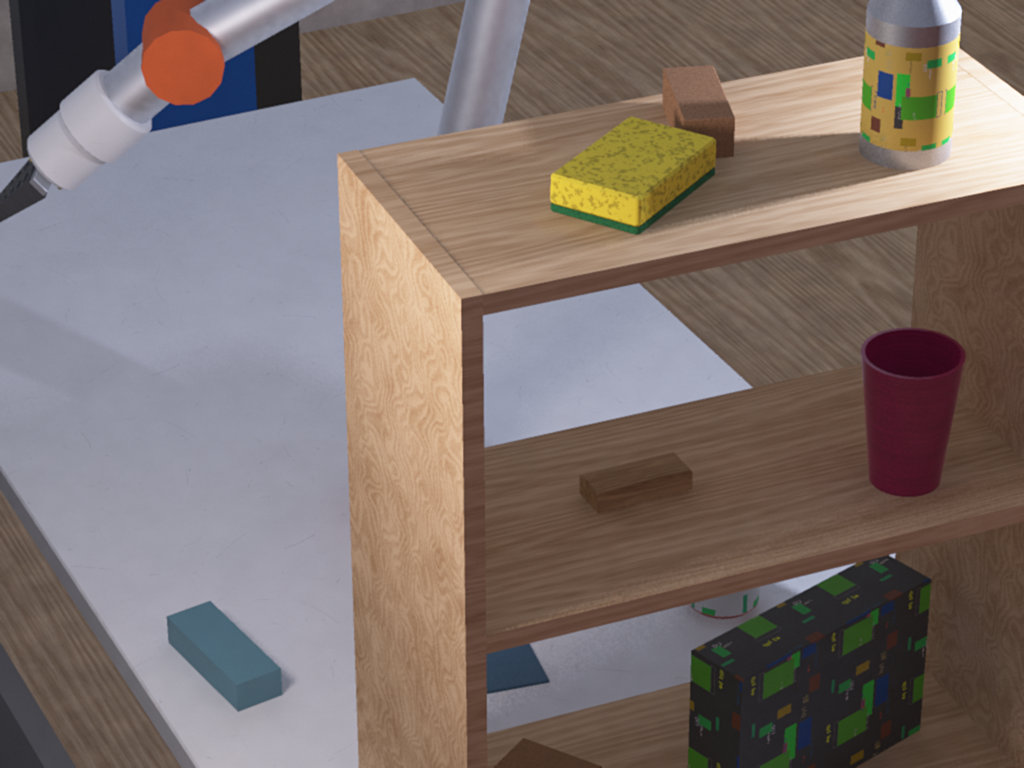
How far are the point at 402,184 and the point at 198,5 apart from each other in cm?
49.6

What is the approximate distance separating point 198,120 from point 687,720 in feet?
8.029

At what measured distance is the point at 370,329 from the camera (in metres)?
2.362

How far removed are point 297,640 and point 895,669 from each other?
54.4 cm

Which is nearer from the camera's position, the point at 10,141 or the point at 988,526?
the point at 988,526

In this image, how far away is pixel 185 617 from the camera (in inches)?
110.25

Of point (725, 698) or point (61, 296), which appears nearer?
point (725, 698)

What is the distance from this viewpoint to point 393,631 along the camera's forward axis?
2463 mm

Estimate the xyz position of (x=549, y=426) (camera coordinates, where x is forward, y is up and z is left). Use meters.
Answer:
(3.133, -0.042, -0.037)

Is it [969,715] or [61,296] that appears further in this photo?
[61,296]

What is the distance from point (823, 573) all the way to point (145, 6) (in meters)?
2.212

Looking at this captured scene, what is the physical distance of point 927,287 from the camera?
2604mm

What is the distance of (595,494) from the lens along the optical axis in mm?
2439

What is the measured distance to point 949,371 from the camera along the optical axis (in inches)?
94.79

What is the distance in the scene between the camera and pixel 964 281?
2.543 meters

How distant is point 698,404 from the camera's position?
2.587m

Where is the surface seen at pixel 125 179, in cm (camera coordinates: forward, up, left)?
(360.2, 23.1, 43.6)
